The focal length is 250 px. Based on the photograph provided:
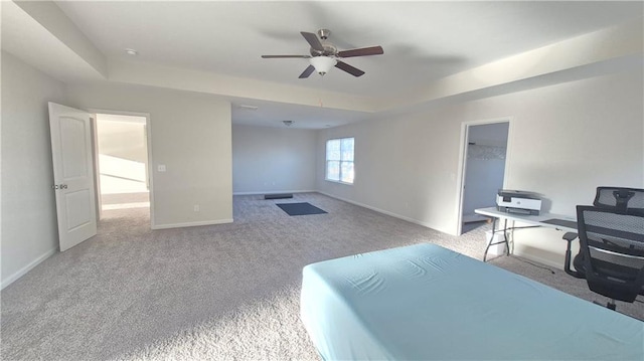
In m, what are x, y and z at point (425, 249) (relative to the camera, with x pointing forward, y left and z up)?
(2.22, -0.90, -0.61)

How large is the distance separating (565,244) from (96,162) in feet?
25.2

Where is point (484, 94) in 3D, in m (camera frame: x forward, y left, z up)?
(3.70, -2.38, 1.27)

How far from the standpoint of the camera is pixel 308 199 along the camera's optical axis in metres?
7.74

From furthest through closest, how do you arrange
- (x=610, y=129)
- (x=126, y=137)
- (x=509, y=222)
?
1. (x=126, y=137)
2. (x=509, y=222)
3. (x=610, y=129)

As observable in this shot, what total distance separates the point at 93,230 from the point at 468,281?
512cm

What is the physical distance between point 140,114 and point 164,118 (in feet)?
1.12

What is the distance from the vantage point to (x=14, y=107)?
266 centimetres

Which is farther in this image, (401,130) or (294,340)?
(401,130)

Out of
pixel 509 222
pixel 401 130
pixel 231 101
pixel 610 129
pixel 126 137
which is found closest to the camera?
pixel 610 129

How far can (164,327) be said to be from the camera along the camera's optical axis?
193 cm

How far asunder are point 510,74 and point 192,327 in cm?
424

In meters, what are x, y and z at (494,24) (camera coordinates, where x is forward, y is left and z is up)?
(2.38, -1.62, 1.46)

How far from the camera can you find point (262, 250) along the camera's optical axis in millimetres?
3537

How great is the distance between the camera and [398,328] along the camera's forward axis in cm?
121

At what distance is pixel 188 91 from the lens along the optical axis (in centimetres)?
391

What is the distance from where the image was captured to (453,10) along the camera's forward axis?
85.1 inches

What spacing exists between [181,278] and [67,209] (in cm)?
219

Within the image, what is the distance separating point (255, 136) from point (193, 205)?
4322 mm

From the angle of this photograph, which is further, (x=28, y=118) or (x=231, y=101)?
(x=231, y=101)

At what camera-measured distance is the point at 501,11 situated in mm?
2166

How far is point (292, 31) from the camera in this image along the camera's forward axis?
258cm

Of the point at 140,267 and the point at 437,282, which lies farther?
the point at 140,267
